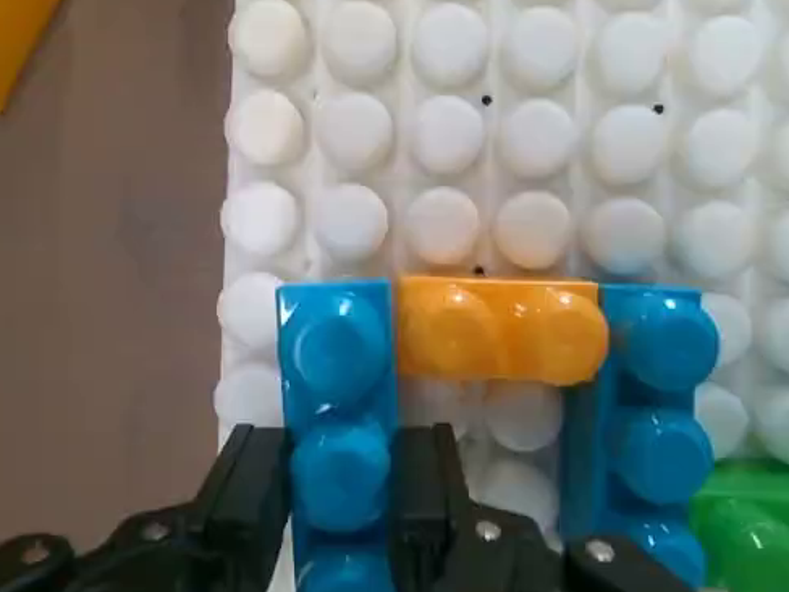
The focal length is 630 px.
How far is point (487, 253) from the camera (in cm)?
22.1
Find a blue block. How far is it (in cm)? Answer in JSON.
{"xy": [634, 445], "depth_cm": 17.7}
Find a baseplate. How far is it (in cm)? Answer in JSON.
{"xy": [610, 71], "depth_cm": 21.2}
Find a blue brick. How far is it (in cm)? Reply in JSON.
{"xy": [337, 340], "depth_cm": 13.3}
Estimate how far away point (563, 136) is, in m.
0.212
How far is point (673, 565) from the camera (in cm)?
17.4
